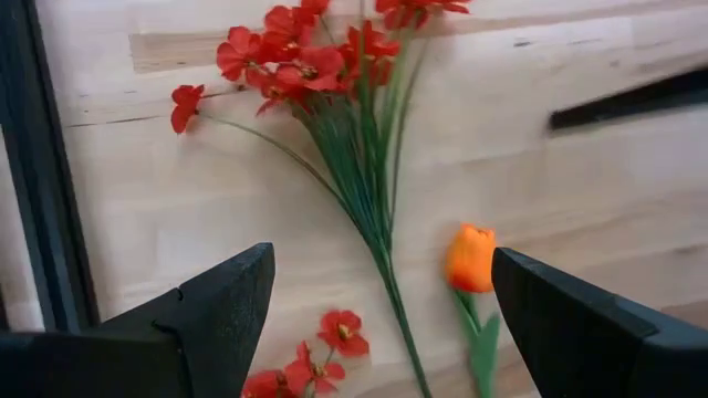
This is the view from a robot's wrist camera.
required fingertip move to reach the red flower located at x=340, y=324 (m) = left by 0.022, down by 0.108, forward by 0.106
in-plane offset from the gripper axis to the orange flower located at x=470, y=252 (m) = right by 0.062, down by 0.053
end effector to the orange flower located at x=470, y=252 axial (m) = 0.107
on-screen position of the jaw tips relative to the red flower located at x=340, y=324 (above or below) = above
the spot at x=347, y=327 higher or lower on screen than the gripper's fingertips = lower
